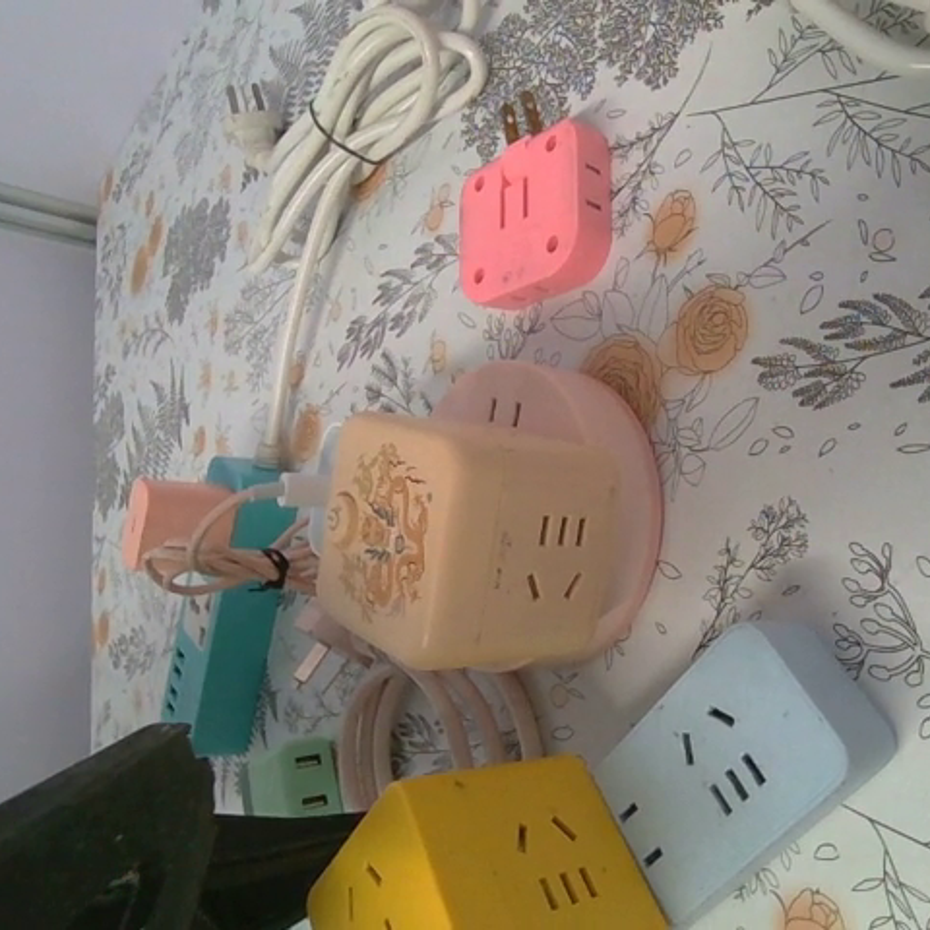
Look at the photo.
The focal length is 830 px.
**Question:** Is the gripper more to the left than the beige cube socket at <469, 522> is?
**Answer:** no

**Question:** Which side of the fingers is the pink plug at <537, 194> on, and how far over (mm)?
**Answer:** 26 millimeters left or so.

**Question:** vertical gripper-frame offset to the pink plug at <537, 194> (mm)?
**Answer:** Go 35 millimeters up.

